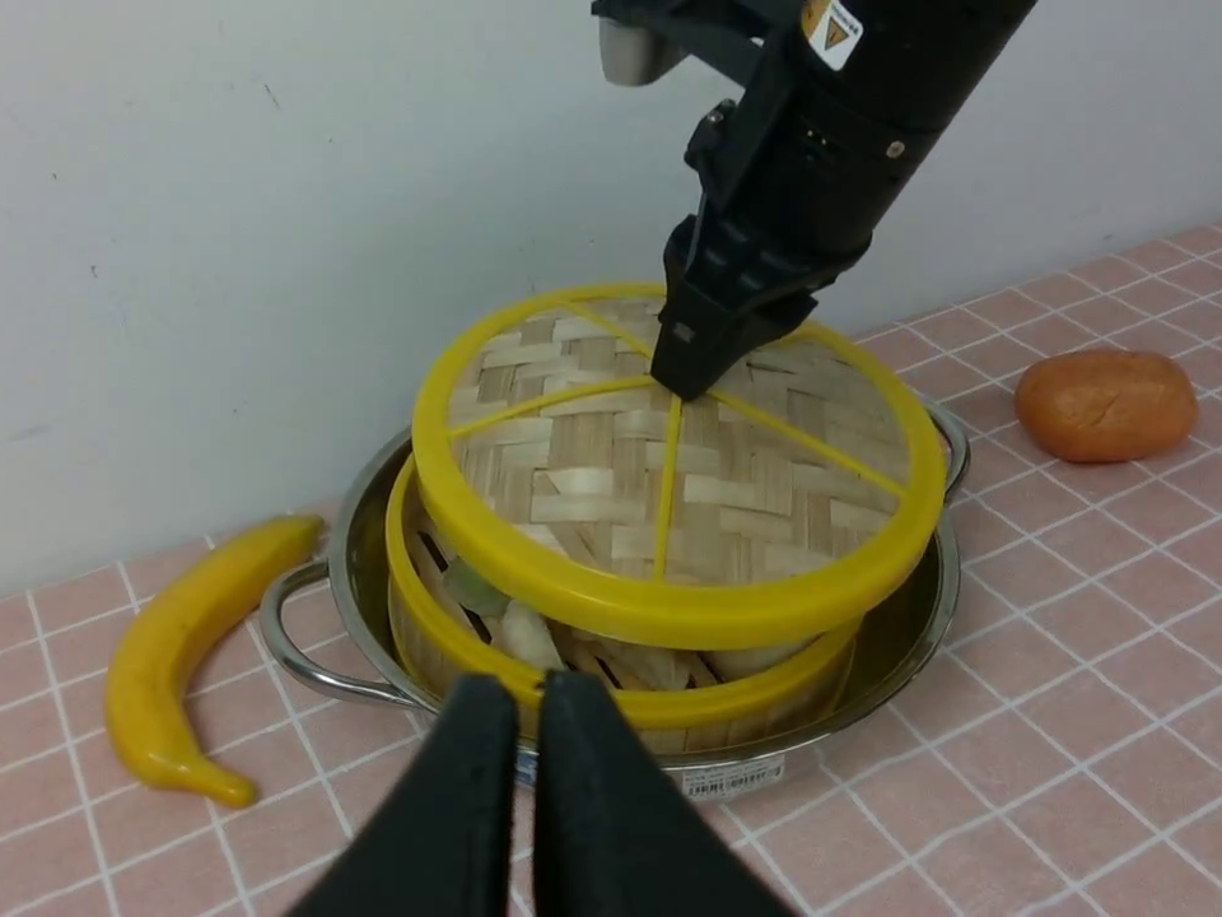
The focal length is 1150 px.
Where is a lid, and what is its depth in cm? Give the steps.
Pixel: (707, 524)
Edge pixels: (415, 411), (932, 531)
Apparent span = sqrt((932 - 415)^2 + (531 - 411)^2) = 531 px
Actual span: about 20.6 cm
Distance = focal length * actual span / apparent span = 1150 * 20.6 / 531 = 44.6 cm
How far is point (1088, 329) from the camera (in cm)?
74.9
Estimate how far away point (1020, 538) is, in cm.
58.5
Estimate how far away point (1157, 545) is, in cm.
57.9
